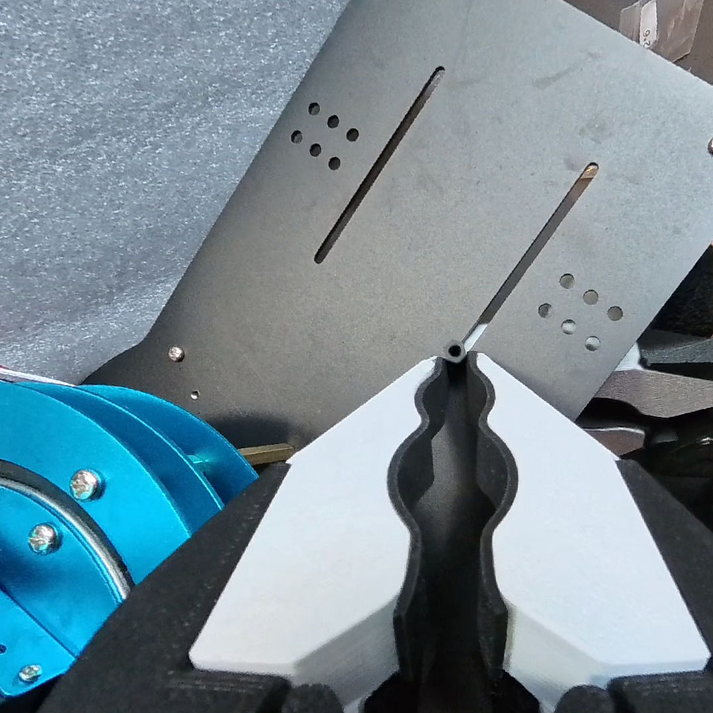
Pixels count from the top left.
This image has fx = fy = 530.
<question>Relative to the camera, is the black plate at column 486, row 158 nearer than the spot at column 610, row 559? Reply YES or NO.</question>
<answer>NO</answer>
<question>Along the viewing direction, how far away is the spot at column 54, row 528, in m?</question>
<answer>0.115</answer>
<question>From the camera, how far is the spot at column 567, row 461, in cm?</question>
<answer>8.8</answer>
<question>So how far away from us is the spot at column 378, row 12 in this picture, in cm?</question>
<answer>17.6</answer>
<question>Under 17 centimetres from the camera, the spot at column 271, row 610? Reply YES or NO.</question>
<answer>YES</answer>
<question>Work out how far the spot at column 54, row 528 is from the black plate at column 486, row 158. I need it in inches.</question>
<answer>5.5</answer>
